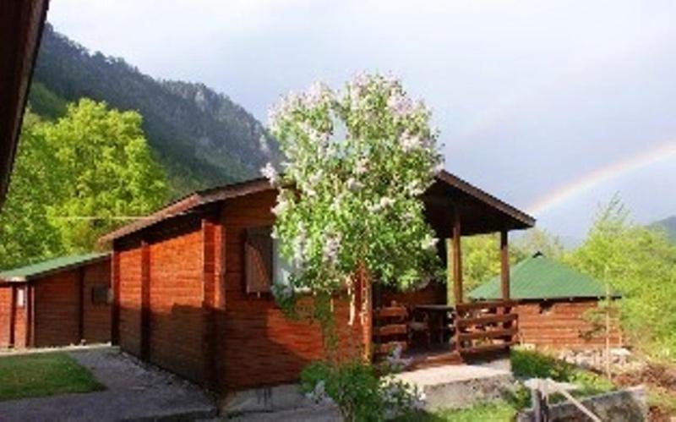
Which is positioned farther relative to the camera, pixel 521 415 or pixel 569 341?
pixel 569 341

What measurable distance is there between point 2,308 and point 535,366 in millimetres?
24522

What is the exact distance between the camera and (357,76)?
473 inches

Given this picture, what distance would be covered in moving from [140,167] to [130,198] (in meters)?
1.89

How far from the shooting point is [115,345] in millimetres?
25953

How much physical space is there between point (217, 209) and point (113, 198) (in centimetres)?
2857

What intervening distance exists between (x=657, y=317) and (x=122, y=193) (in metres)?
29.6

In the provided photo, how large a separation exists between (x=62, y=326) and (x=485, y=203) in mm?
20654

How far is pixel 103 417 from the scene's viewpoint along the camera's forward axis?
44.5 ft

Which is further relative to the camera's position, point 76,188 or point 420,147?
point 76,188

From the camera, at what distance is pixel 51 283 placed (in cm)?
3062

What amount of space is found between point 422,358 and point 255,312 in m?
4.80

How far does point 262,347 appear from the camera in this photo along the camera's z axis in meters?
14.9

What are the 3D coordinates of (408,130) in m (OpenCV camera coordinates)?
(1.15, -1.31, 11.62)

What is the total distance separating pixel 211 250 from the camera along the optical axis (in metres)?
14.7

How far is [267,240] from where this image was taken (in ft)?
50.1

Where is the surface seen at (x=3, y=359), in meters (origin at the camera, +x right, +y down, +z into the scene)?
(-10.80, 4.80, 23.05)

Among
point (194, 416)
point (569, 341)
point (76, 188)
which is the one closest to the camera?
point (194, 416)

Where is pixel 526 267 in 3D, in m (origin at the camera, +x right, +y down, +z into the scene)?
(9.58, 2.88, 36.34)

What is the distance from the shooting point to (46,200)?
37188 millimetres

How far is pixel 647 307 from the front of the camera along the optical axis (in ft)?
81.8

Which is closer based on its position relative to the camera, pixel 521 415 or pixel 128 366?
pixel 521 415

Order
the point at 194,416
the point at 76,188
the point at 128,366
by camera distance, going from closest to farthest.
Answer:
the point at 194,416, the point at 128,366, the point at 76,188
